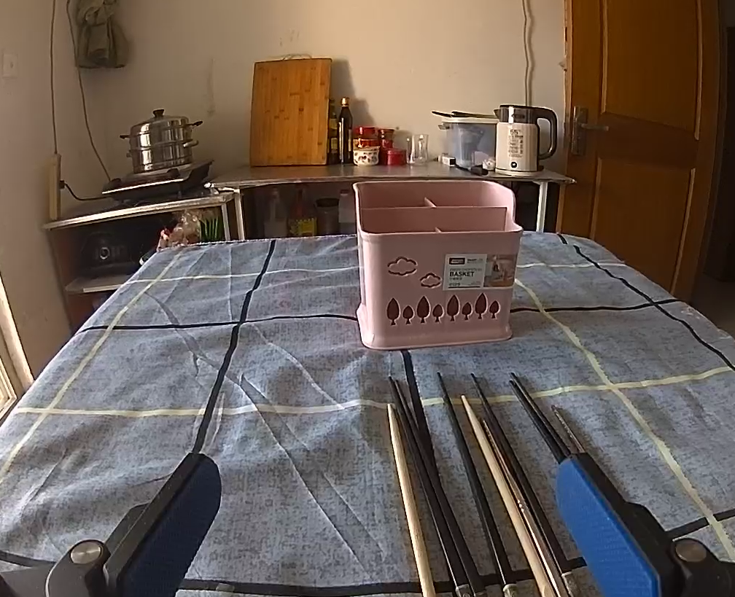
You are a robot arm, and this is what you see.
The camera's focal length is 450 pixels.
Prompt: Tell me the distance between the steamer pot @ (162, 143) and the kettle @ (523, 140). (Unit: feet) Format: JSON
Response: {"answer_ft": 4.0}

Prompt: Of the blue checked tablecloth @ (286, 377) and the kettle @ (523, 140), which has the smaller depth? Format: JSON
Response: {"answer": "blue checked tablecloth"}

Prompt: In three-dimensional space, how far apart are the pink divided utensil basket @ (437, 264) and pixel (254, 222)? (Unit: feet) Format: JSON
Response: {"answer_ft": 4.4}

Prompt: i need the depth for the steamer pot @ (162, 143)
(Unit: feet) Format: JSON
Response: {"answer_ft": 4.6}

